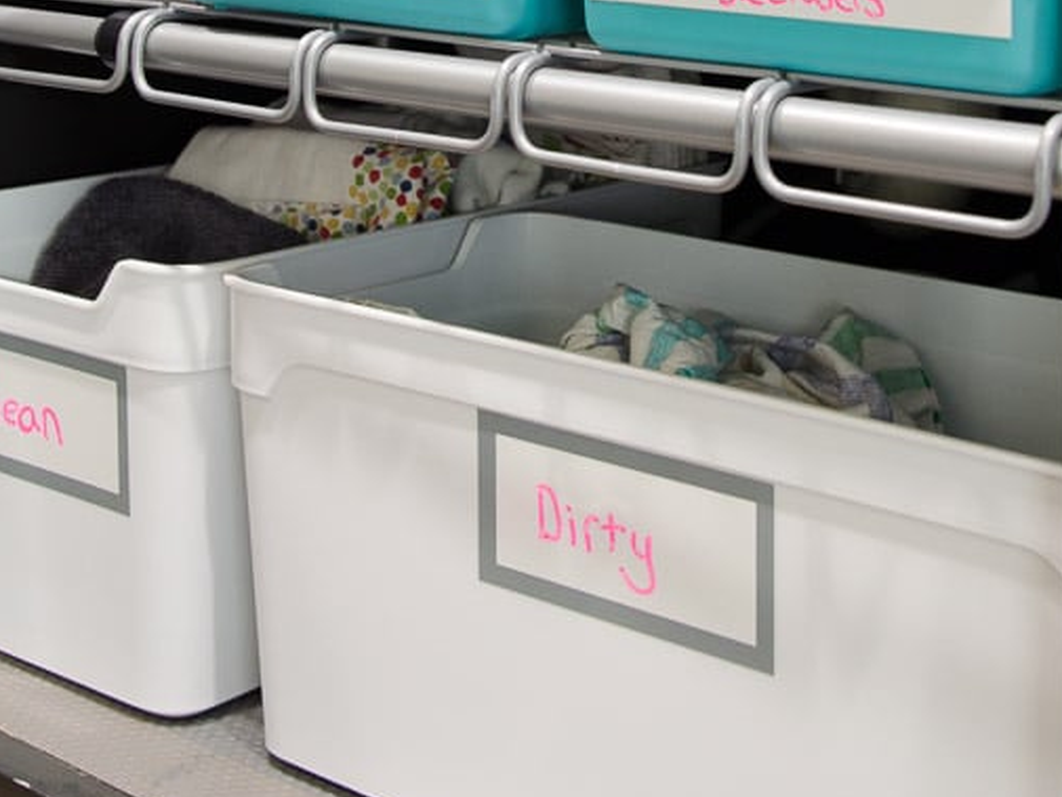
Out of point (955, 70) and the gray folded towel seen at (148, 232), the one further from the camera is the gray folded towel seen at (148, 232).
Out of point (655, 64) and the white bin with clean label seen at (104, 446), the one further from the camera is the white bin with clean label seen at (104, 446).
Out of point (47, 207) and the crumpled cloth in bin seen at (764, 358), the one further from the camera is point (47, 207).
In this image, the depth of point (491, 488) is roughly 100 cm.
